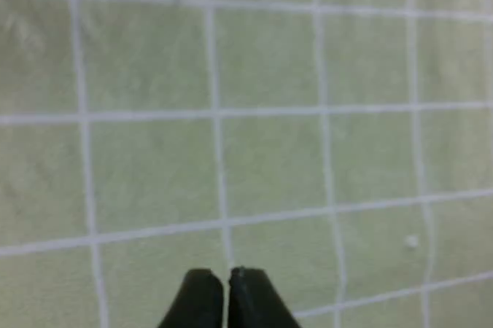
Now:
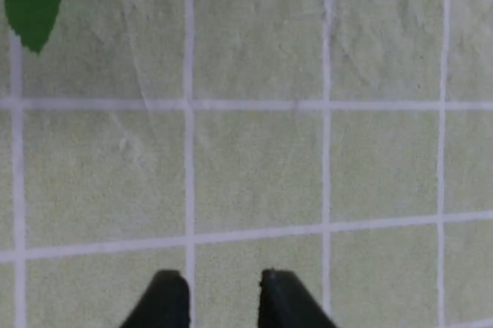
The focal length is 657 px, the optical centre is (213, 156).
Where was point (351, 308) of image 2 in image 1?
[243, 190]
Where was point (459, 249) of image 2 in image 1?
[343, 138]
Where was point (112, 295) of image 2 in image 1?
[7, 170]
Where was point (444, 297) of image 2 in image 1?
[331, 182]
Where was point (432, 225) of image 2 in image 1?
[316, 116]
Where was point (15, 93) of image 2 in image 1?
out of view
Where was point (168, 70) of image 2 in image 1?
out of view
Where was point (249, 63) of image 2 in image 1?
out of view
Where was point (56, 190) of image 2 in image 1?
out of view
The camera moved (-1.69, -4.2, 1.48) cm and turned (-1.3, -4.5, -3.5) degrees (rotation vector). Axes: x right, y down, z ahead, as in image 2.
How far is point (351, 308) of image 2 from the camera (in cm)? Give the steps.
In image 1: (243, 190)
Lens distortion: small
Without the rotation = (243, 190) rotated by (1.3, 4.5, 3.5) degrees = (293, 179)
Parallax in y = 179 - 308 = -129 px
Pixels from centre = 179 - 156 = 23 px
Depth = (focal length · move down - pixels from centre · move ahead) / parallax = (657 · (-4.2) - 23 · 1.48) / (-129) = (-2759.4 - 34.04) / (-129) = -2793.44 / (-129) = 21.7 cm
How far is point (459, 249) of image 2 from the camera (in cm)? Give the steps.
In image 1: (343, 138)
Lens distortion: small
Without the rotation = (343, 138) rotated by (1.3, 4.5, 3.5) degrees = (399, 132)
Parallax in y = 132 - 249 = -117 px
Pixels from centre = 132 - 156 = -24 px
Depth = (focal length · move down - pixels from centre · move ahead) / parallax = (657 · (-4.2) - (-24) · 1.48) / (-117) = (-2759.4 - (-35.52)) / (-117) = -2723.88 / (-117) = 23.3 cm
